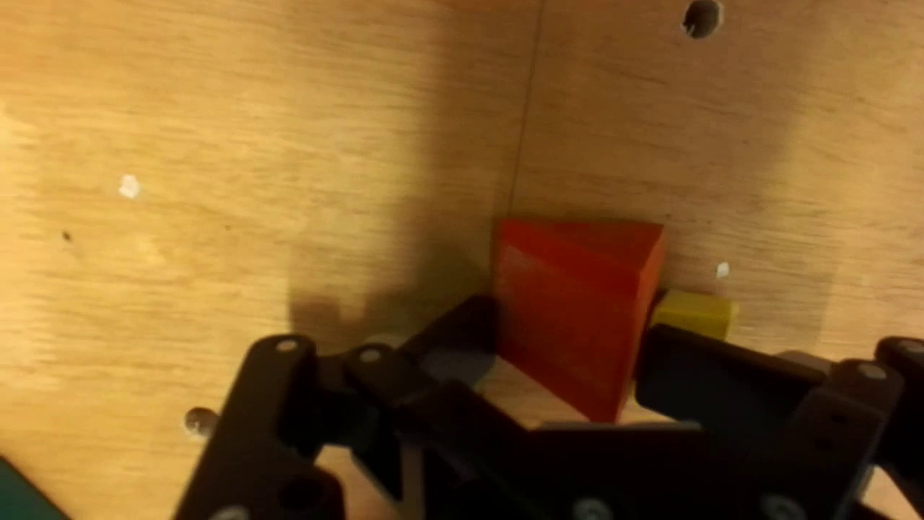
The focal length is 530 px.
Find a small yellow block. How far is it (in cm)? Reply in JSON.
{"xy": [697, 313], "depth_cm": 14.0}
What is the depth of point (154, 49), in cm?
12.5
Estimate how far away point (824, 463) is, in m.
0.08
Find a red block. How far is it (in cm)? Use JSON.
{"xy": [575, 268], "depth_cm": 12.5}
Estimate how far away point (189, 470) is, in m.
0.16
